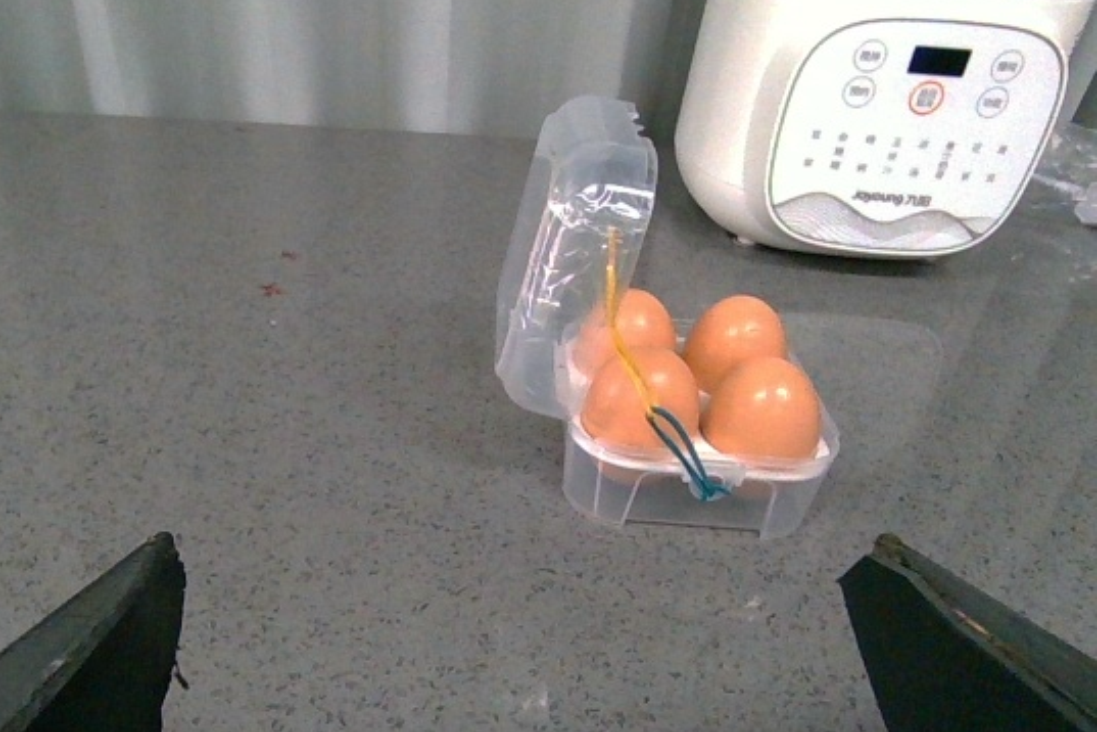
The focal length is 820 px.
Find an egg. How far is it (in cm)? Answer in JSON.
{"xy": [762, 412], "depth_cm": 28.7}
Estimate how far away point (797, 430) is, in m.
0.287
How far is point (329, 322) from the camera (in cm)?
43.1
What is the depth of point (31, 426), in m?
0.341
